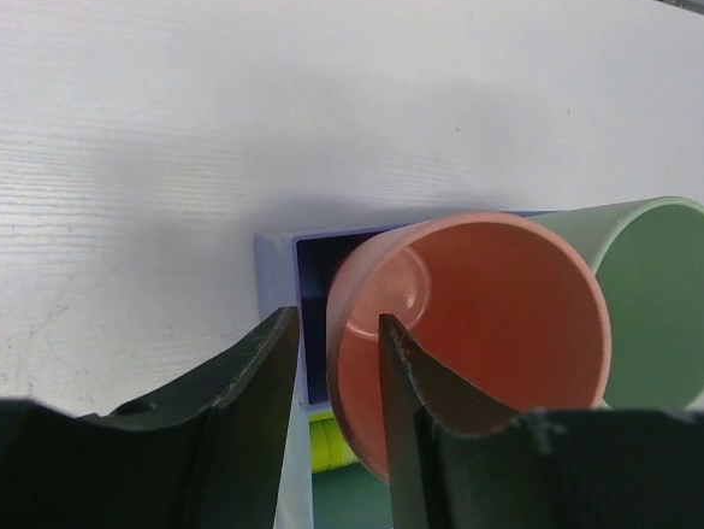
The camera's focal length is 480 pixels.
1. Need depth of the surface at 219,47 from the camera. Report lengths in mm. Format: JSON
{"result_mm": 236}
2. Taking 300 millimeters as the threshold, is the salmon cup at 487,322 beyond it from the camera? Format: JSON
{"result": false}
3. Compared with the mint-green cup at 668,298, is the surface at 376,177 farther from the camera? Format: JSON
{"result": true}
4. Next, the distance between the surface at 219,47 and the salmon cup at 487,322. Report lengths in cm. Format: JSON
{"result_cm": 18}
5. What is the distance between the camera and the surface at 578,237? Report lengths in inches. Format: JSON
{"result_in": 7}
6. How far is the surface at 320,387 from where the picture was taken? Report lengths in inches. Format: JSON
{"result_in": 8}
